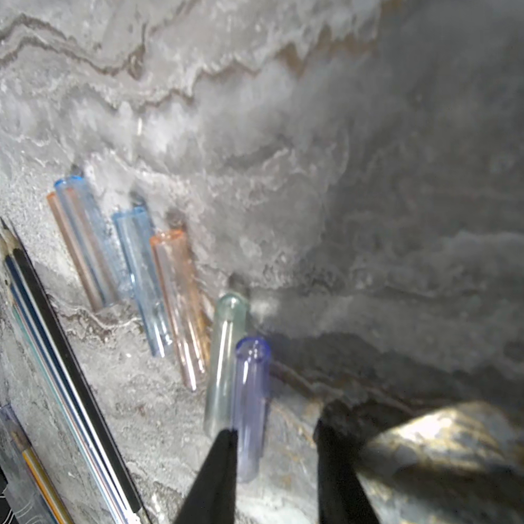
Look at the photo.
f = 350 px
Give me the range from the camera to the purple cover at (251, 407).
108 mm.
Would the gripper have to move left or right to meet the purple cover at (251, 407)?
Left.
